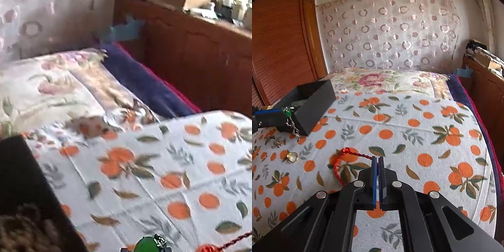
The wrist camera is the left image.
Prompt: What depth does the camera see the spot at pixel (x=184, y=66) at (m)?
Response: Approximately 1.667m

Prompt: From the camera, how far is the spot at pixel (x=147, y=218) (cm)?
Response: Approximately 22.7cm

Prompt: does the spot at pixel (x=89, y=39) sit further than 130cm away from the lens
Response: Yes

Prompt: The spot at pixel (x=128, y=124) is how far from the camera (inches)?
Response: Approximately 32.0in

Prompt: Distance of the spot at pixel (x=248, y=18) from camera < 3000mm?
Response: Yes

